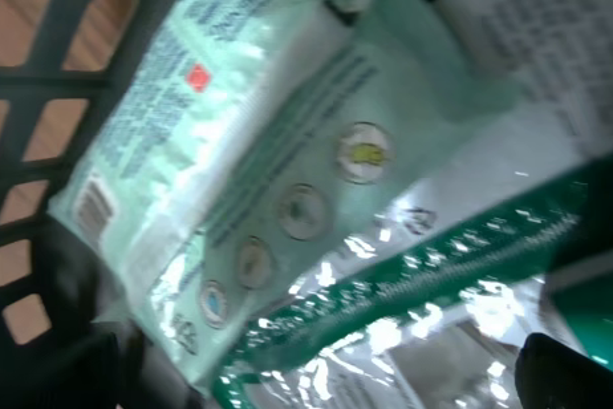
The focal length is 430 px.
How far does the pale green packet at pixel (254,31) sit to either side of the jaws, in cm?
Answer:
left: 1.3 centimetres
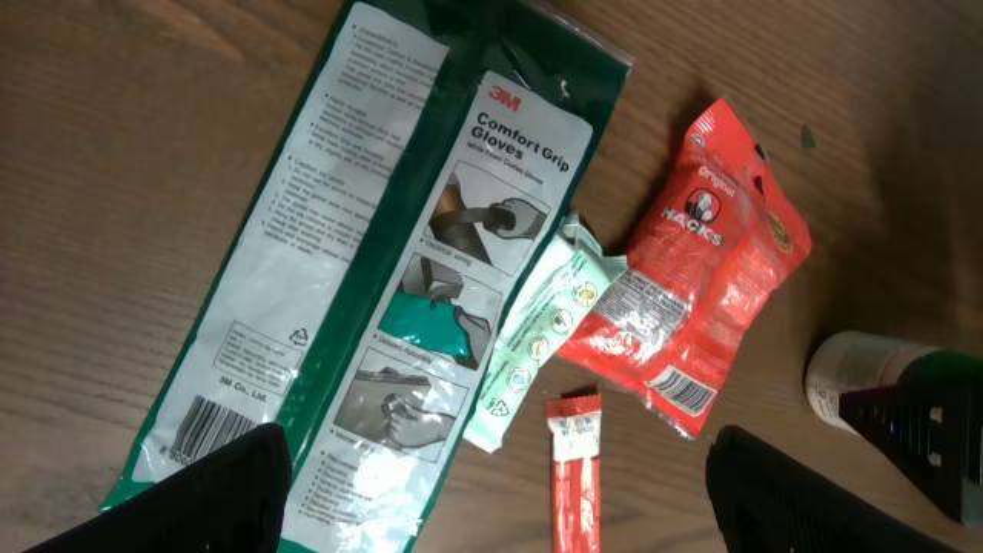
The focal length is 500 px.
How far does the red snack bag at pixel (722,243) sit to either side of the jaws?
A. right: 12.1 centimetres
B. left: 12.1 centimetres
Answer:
A.
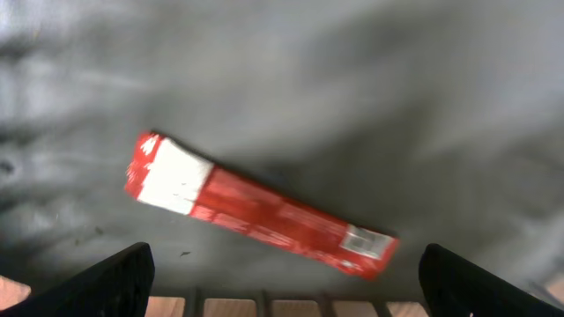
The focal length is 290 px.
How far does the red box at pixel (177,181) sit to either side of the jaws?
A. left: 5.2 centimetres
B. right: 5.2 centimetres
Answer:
A.
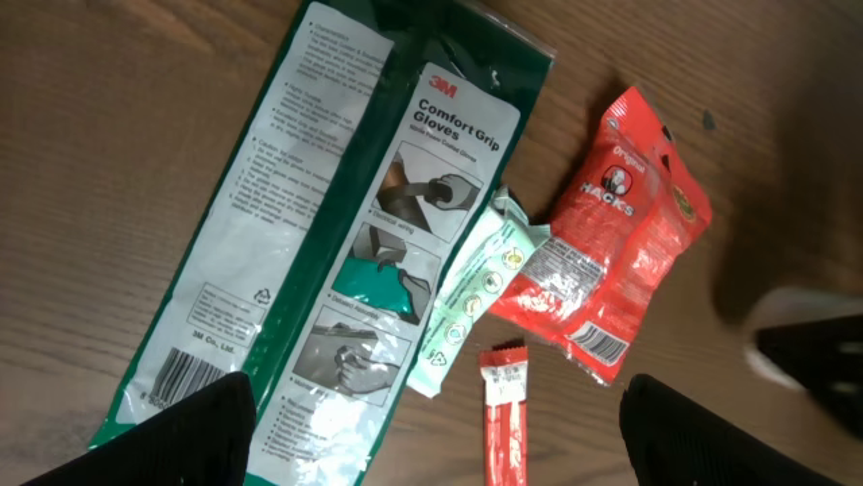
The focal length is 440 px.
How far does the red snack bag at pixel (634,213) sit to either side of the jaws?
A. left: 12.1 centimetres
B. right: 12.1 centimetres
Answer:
B.
